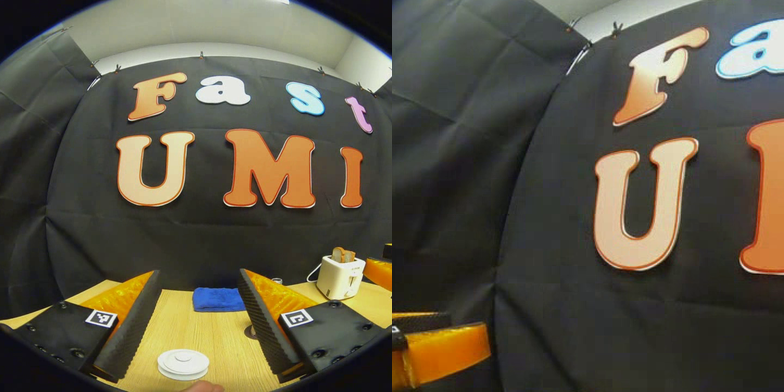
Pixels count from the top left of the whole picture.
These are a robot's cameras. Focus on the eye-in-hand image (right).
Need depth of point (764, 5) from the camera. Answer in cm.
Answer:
74.9 cm
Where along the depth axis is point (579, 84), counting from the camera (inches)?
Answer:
46.2 in
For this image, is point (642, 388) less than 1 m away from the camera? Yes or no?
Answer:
yes
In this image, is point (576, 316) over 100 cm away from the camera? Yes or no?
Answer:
no
